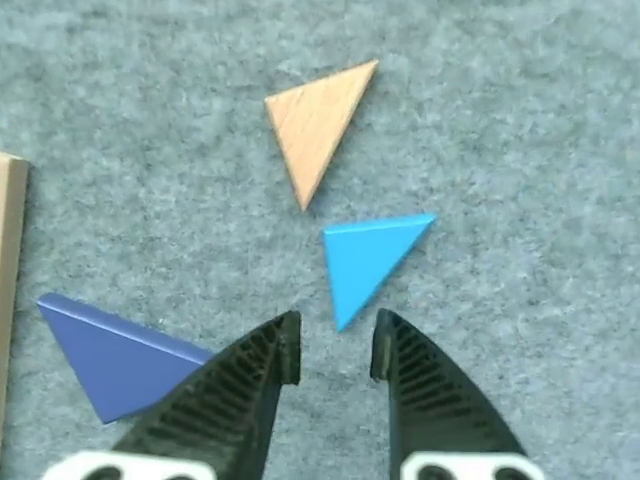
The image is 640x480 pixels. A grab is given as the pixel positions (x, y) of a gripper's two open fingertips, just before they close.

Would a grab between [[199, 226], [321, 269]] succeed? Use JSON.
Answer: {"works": false, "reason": "misses"}

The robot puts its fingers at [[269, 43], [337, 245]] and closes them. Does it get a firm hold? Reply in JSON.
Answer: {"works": false, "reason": "blocked"}

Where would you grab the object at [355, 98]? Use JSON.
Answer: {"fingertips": [[236, 84], [374, 156]]}

